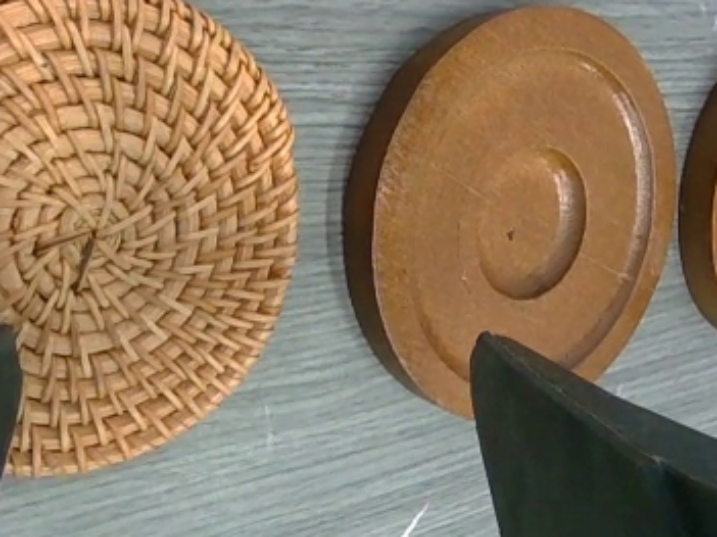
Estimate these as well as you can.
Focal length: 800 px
<question>Where is the woven coaster at [56, 158] left-right relative to the gripper fingers, and how far?</question>
<answer>Left 4 centimeters</answer>
<question>Would the hand remain short of the woven coaster at [56, 158] following a 6.1 centimeters forward move along its axis? (yes/no)</question>
<answer>No</answer>
